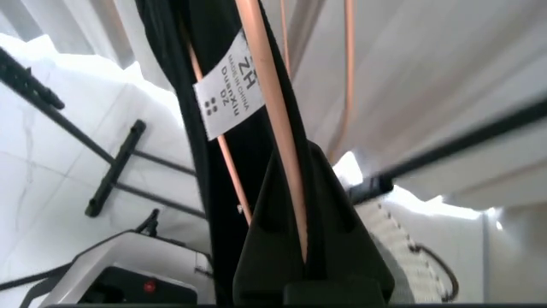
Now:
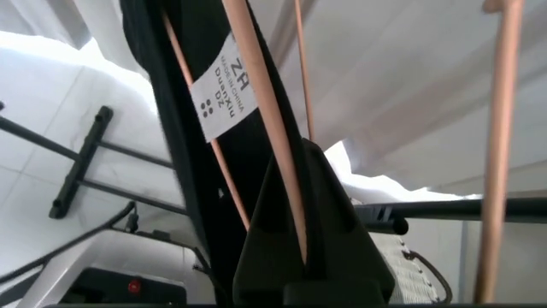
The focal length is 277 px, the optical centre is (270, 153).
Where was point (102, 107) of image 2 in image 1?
[137, 120]
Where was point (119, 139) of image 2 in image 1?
[149, 149]
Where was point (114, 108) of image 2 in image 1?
[147, 121]
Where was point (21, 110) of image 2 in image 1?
[71, 123]
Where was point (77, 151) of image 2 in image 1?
[113, 156]
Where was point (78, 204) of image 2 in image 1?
[110, 204]
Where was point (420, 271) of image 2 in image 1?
[426, 265]
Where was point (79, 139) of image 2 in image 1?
[115, 148]
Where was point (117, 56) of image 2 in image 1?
[154, 76]
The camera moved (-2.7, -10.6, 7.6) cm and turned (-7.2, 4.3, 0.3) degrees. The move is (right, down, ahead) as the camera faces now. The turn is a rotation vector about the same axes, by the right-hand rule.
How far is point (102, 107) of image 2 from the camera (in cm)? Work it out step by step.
Same point in image 1: (137, 120)
Lens distortion: small
With the camera's turn undone = (137, 120) rotated by (7.2, -4.3, -0.3) degrees = (107, 83)
Shift in y = 83 − 107 = -24 px
Pixels from centre = 83 − 153 = -70 px
Depth = (focal length × move down − pixels from centre × move ahead) ÷ shift = (277 × (-10.6) − (-70) × 7.6) ÷ (-24) = (-2936.2 − (-532)) ÷ (-24) = -2404.2 ÷ (-24) = 100.2 cm
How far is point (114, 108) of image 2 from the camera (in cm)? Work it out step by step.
Same point in image 1: (147, 121)
Lens distortion: small
With the camera's turn undone = (147, 121) rotated by (7.2, -4.3, -0.3) degrees = (118, 84)
Shift in y = 84 − 108 = -24 px
Pixels from centre = 84 − 153 = -69 px
Depth = (focal length × move down − pixels from centre × move ahead) ÷ shift = (277 × (-10.6) − (-69) × 7.6) ÷ (-24) = (-2936.2 − (-524.4)) ÷ (-24) = -2411.8 ÷ (-24) = 100.5 cm
